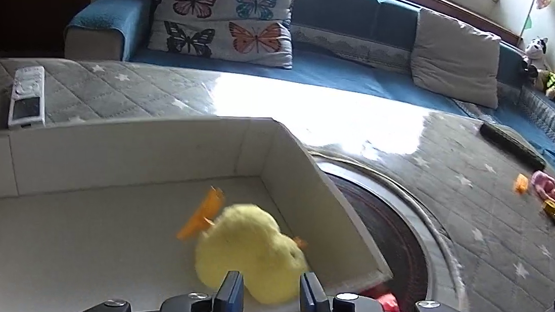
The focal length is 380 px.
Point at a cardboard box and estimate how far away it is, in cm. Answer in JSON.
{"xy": [54, 221], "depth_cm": 27.6}
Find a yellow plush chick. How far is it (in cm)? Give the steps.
Pixel: (244, 239)
Opposite edges: (199, 236), (308, 269)
Size in the image = √((308 - 199)² + (269 - 236)²) = 114 px
Real size ≈ 7.8 cm
Depth = focal length × real size / size in the image = 380 × 7.8 / 114 = 26.0 cm
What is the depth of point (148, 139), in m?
0.307
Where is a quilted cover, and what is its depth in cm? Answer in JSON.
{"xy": [517, 262], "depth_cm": 38.1}
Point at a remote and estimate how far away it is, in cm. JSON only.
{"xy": [26, 111], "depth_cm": 36.9}
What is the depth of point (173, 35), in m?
1.416
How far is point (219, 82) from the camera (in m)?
0.551
